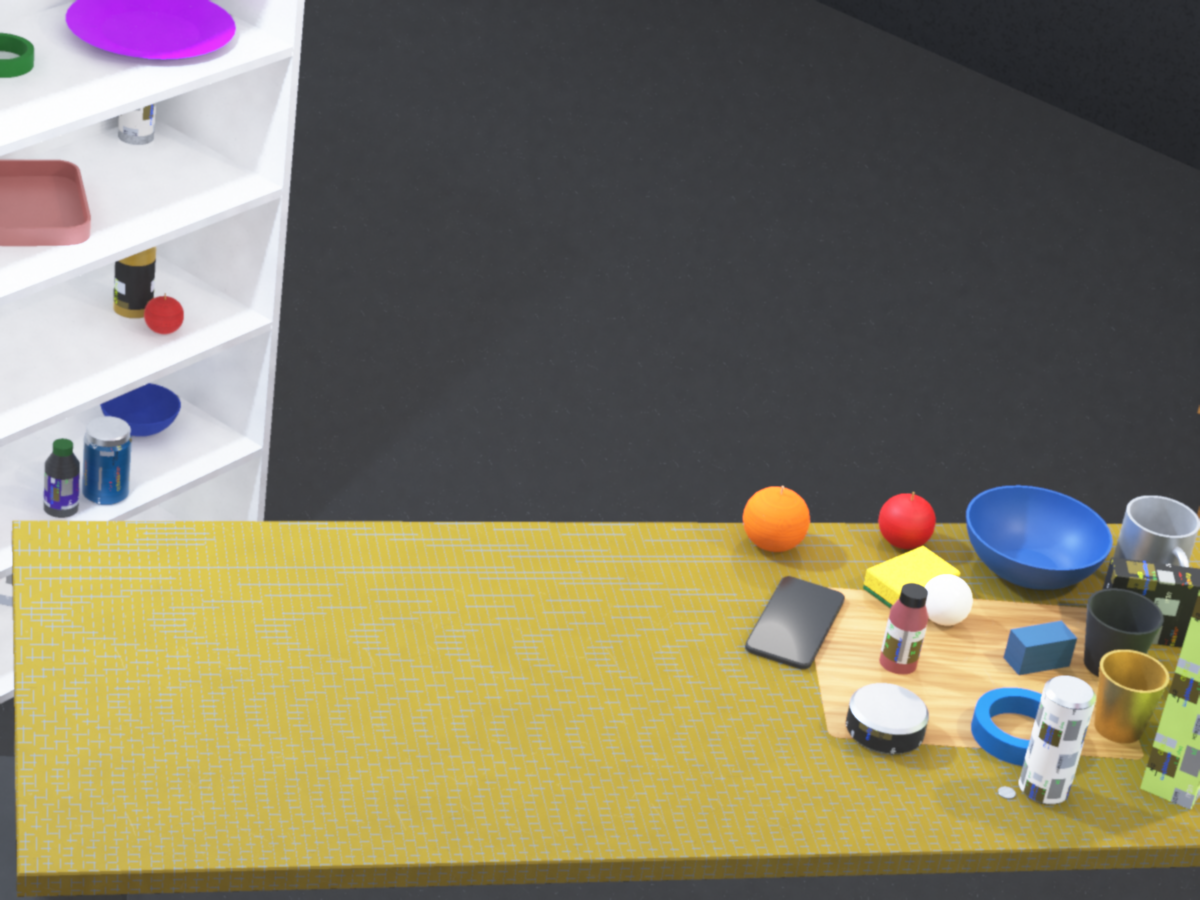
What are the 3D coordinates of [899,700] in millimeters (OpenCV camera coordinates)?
(318, 266, 2974)

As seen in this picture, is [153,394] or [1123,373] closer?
[153,394]

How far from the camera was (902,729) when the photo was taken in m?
2.934

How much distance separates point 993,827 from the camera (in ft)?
9.423

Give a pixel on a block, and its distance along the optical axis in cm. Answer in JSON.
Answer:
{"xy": [1040, 648], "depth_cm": 309.0}

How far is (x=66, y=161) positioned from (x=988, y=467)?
1.857m

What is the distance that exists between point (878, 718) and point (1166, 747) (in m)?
0.300

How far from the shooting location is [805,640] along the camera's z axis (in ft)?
10.138

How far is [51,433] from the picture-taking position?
435.7cm

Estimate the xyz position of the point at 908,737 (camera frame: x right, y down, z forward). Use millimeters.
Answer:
(323, 301, 2938)

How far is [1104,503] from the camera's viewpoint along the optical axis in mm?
5049

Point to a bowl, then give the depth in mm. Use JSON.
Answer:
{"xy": [1037, 536], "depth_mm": 3322}

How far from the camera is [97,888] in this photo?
2.653 metres

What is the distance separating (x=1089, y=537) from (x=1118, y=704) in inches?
13.77

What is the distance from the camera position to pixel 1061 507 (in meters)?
3.320

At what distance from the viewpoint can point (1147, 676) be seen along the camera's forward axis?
3.031m

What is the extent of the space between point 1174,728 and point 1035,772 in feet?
0.499

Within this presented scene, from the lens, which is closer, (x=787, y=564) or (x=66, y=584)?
(x=66, y=584)

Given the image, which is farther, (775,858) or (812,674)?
(812,674)
